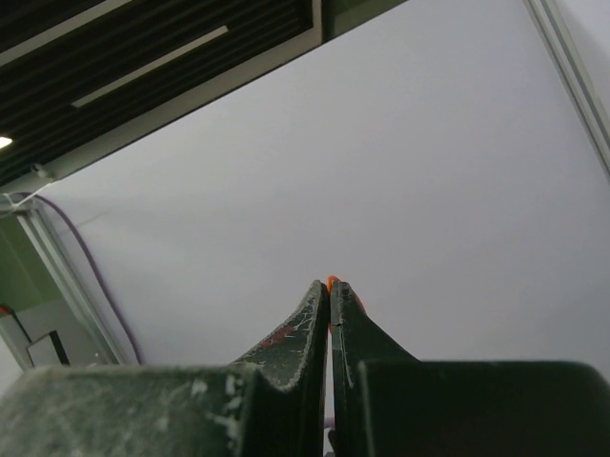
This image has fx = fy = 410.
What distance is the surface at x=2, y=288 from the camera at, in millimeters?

The camera is 3622 mm from the surface at x=2, y=288.

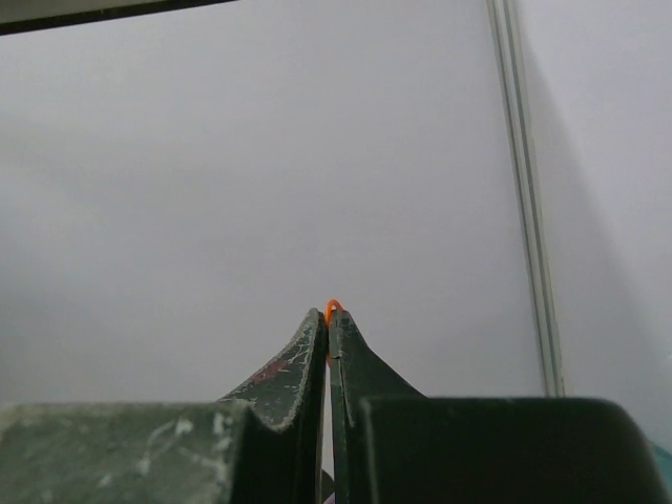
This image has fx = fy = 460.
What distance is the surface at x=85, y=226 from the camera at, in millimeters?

The camera is 704 mm from the surface at x=85, y=226.

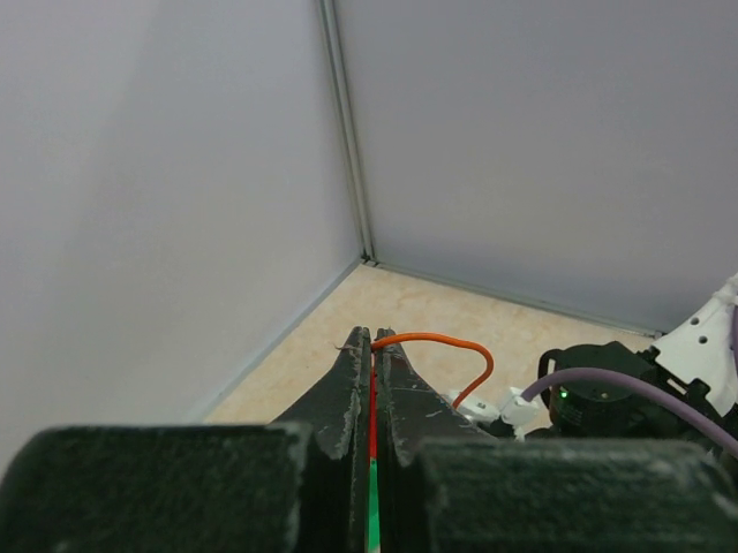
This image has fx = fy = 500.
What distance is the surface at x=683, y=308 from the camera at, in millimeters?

The camera is 868 mm from the surface at x=683, y=308.

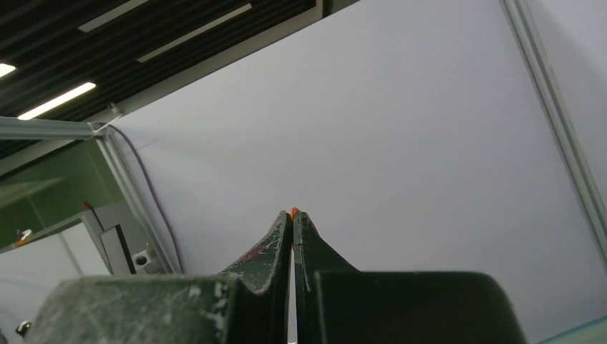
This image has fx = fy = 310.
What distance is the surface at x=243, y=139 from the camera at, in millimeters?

The camera is 773 mm from the surface at x=243, y=139.

